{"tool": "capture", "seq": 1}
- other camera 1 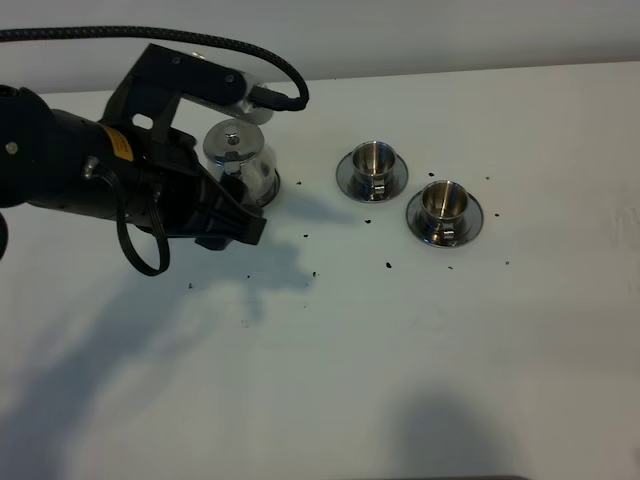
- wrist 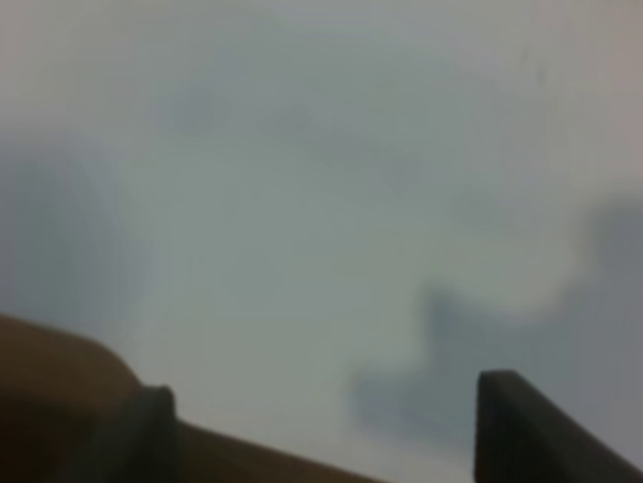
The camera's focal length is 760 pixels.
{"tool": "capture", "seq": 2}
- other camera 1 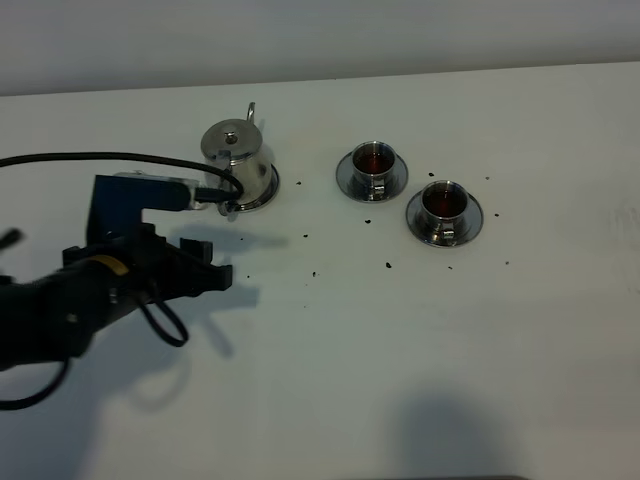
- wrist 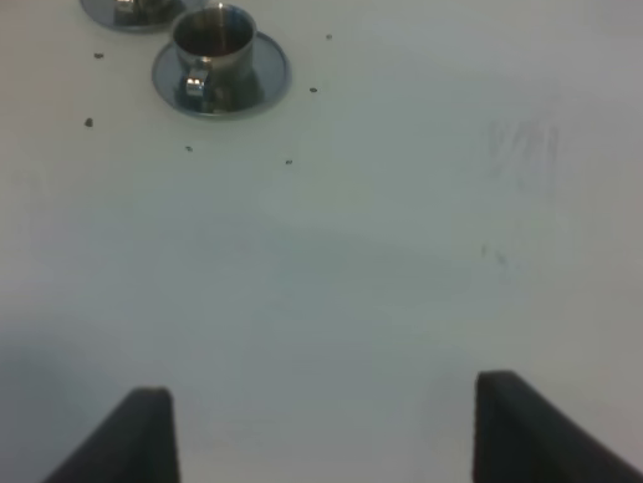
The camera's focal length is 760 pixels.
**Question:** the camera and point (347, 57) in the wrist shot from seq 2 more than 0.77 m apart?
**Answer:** Nope

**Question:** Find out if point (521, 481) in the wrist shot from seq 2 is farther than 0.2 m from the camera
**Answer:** Nope

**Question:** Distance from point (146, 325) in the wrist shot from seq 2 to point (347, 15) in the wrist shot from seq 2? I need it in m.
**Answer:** 0.301 m

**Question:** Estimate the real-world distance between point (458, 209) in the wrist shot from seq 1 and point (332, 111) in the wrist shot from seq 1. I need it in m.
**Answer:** 0.080 m

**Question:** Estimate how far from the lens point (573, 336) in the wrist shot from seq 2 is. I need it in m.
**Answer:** 0.416 m

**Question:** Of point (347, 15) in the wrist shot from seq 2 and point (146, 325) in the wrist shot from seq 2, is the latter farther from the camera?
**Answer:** Nope

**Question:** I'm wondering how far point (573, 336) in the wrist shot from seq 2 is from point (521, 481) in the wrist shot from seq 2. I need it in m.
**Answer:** 0.337 m

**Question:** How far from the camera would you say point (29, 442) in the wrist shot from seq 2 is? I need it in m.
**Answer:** 0.370 m

